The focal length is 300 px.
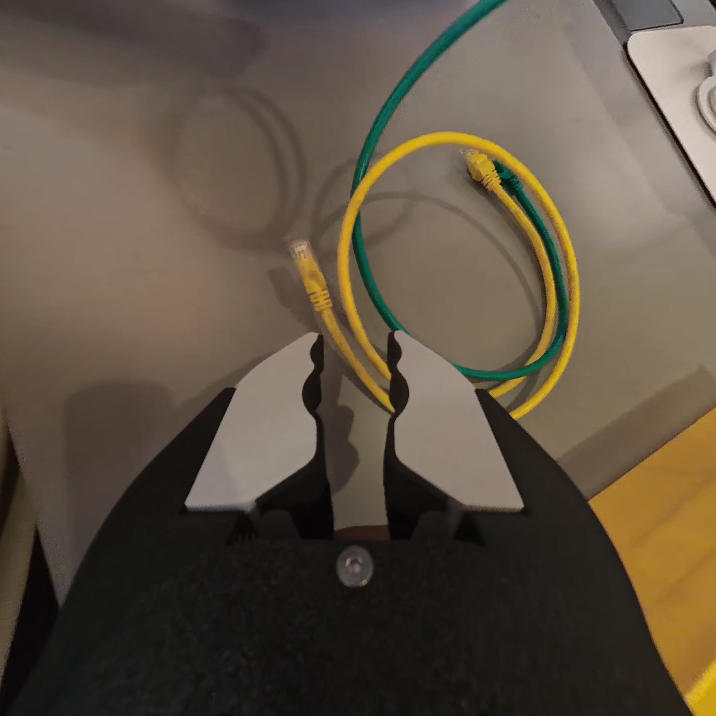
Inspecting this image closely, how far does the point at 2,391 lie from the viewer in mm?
156

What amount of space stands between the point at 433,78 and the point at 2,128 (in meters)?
0.31

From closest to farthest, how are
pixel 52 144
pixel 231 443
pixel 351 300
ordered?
pixel 231 443, pixel 351 300, pixel 52 144

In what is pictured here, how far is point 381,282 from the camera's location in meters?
0.21

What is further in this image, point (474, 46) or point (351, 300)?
point (474, 46)

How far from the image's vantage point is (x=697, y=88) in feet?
1.03

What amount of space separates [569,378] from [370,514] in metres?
0.17

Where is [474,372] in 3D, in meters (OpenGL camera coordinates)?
(0.075, -0.009, -0.194)

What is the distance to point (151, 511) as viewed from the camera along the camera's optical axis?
0.06 metres

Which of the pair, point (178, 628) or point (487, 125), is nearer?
point (178, 628)

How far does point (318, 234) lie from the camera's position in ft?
0.68

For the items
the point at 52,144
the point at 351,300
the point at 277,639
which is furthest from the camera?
the point at 52,144

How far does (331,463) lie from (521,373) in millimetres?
135

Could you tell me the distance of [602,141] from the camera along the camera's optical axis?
0.912 feet

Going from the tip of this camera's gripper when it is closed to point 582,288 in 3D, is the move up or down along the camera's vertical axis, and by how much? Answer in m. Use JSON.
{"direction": "up", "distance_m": 0.046}

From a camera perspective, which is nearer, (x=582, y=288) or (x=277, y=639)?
(x=277, y=639)

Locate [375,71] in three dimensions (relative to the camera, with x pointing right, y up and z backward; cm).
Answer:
(1.4, 23.4, -24.6)

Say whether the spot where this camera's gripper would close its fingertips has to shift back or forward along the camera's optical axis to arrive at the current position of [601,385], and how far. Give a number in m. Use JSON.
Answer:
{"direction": "forward", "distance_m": 0.081}

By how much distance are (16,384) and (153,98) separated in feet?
0.66

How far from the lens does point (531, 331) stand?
22.3 centimetres

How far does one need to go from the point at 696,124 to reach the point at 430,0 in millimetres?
289

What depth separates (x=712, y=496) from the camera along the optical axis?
0.495 ft

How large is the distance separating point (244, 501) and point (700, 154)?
1.582 feet

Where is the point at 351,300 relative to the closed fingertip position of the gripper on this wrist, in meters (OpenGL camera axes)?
(-0.003, 0.022, -0.021)

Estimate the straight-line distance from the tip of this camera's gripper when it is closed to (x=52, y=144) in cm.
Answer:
23.0

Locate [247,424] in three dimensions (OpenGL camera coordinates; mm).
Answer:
(-30, -18, -80)

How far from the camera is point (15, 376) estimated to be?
0.16 m
